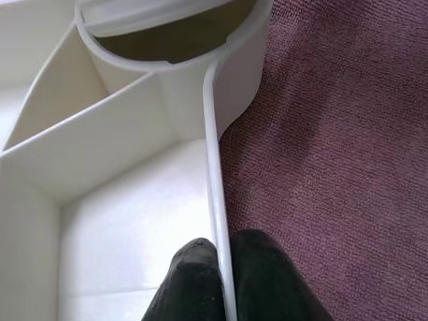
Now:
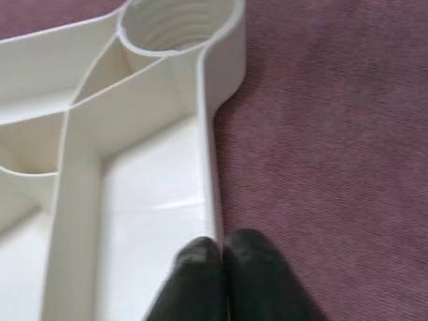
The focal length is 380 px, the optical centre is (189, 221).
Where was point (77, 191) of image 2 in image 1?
[20, 188]
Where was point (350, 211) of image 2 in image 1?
[351, 206]
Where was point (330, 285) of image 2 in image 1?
[327, 297]
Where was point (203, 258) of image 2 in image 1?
on the gripper
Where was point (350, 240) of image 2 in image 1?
[351, 242]
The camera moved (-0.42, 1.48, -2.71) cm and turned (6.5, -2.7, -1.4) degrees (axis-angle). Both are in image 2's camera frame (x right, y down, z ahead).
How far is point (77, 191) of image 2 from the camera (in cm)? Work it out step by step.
Match in image 1: (20, 188)
Lens distortion: small
With the camera's turn undone = (20, 188) rotated by (-6.5, 2.7, 1.4) degrees = (42, 228)
Parallax in y = 228 - 191 = 37 px
Pixels from centre = 228 - 221 = 7 px
Depth = (focal length * move down - pixels from centre * move ahead) / parallax = (380 * 1.48 - 7 * (-2.71)) / 37 = (562.4 - (-18.97)) / 37 = 581.37 / 37 = 15.7 cm
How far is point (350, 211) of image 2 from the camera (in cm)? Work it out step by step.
Match in image 1: (351, 206)
Lens distortion: small
With the camera's turn undone = (351, 206) rotated by (-6.5, 2.7, 1.4) degrees = (373, 254)
Parallax in y = 254 - 211 = 43 px
Pixels from centre = 254 - 221 = 33 px
Depth = (focal length * move down - pixels from centre * move ahead) / parallax = (380 * 1.48 - 33 * (-2.71)) / 43 = (562.4 - (-89.43)) / 43 = 651.83 / 43 = 15.2 cm
